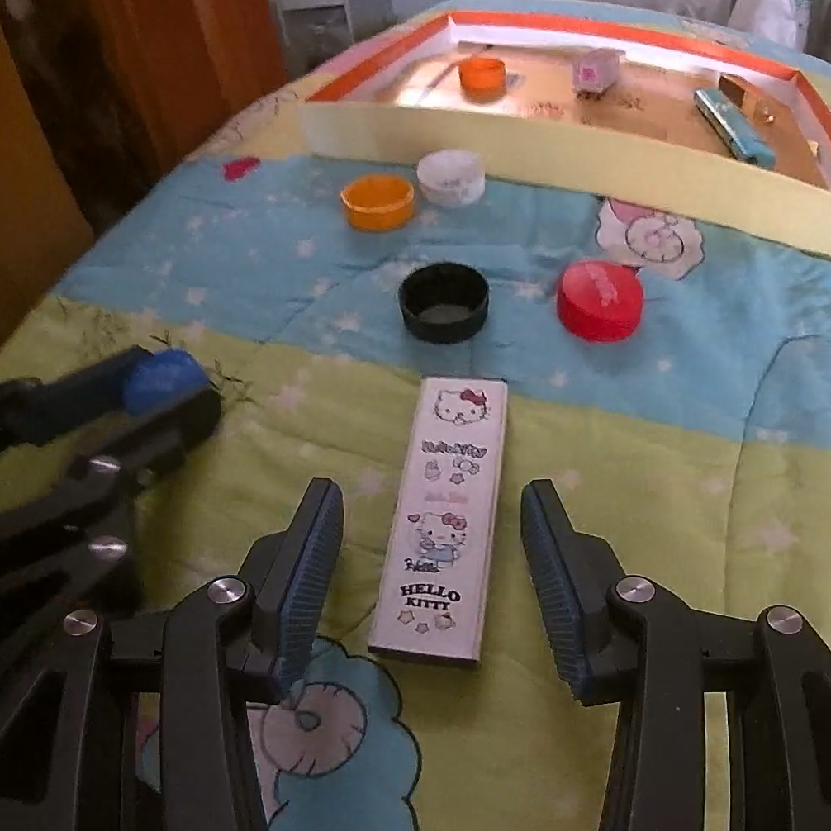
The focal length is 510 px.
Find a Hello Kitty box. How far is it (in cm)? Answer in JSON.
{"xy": [438, 553], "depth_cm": 11.3}
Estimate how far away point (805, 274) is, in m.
0.173
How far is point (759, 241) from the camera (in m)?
0.188
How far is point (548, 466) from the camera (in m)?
0.134
